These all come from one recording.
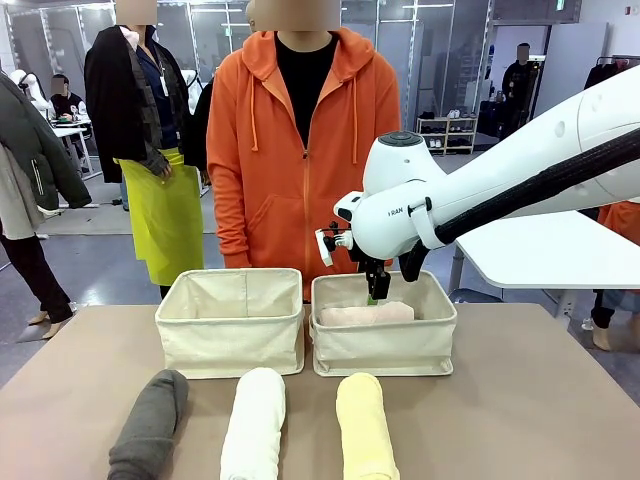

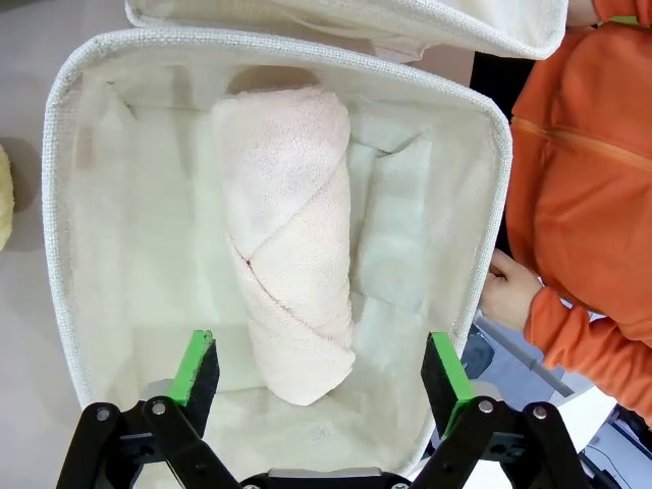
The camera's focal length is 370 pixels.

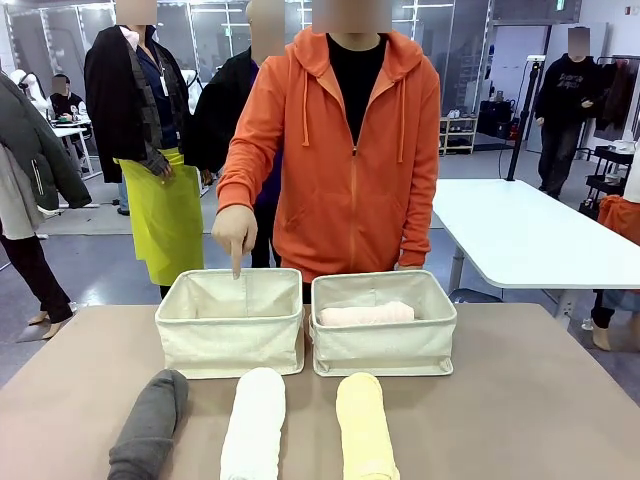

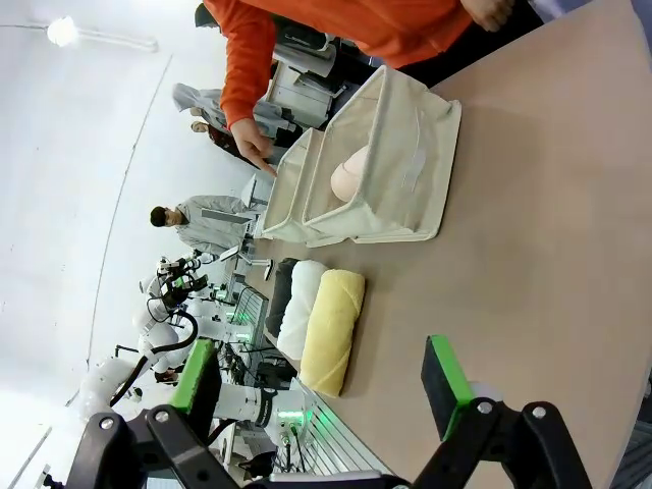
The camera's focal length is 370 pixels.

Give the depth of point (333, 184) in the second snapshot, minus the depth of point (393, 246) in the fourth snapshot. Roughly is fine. -40 centimeters
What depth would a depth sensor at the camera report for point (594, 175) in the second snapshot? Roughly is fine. Approx. 30 centimeters
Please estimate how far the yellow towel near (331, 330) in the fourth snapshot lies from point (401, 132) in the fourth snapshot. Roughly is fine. Approx. 33 centimeters
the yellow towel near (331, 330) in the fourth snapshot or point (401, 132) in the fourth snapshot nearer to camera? Point (401, 132) in the fourth snapshot
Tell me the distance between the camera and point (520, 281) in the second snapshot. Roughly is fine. Approx. 42 centimeters
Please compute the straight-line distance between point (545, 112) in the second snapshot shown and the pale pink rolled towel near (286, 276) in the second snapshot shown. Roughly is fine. Approx. 37 centimeters
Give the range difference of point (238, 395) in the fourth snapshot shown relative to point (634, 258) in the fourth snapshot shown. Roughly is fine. Approx. 81 centimeters
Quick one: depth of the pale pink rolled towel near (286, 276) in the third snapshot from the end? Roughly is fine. Approx. 21 centimeters
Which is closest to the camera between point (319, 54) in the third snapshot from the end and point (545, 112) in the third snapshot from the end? Point (319, 54) in the third snapshot from the end
